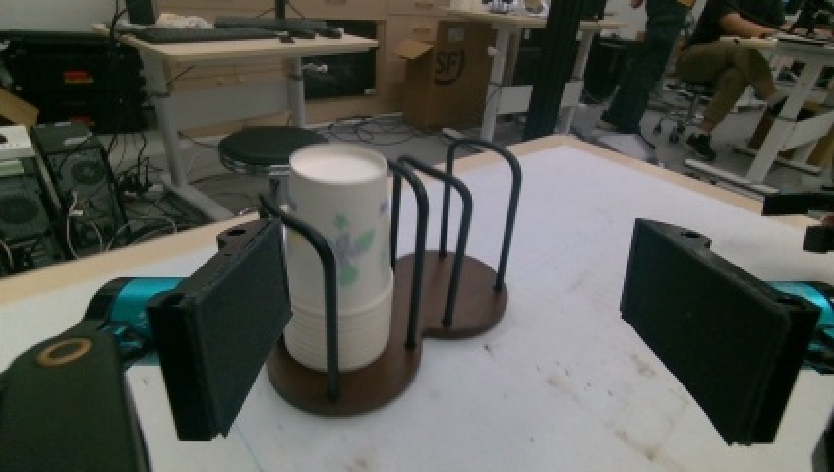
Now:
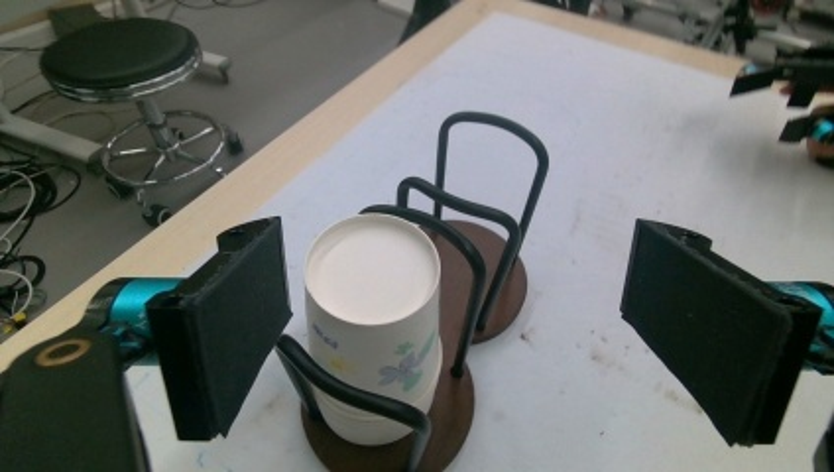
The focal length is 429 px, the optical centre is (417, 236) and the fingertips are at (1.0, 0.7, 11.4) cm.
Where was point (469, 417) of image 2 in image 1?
[405, 380]
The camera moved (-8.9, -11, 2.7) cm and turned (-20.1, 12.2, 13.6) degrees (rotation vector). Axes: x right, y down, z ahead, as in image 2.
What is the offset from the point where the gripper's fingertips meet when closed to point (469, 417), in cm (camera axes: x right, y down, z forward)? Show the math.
Same point in image 1: (405, 380)
Lens distortion: small
With the camera's turn undone = (405, 380) rotated by (20.1, -12.2, -13.6) degrees = (331, 236)
Parallax in y = 236 − 417 = -181 px
Pixels from centre = 236 − 236 = 0 px
Depth = (focal length × move down − pixels from centre × move ahead) / parallax = (429 × (-11) − 0 × 2.7) / (-181) = (-4719 − 0) / (-181) = -4719 / (-181) = 26.1 cm
Right of the camera = (x − centre x) × depth / focal length = (469 − 417) × 26.1 / 429 = 3.2 cm
Down from the camera = (y − centre y) × depth / focal length = (417 − 236) × 26.1 / 429 = 11.0 cm
Offset = (right, down, depth) − fingertips = (3.2, 11.0, 26.1) − (1.0, 0.7, 11.4) = (2.2, 10.3, 14.7) cm
Between the fingers? no
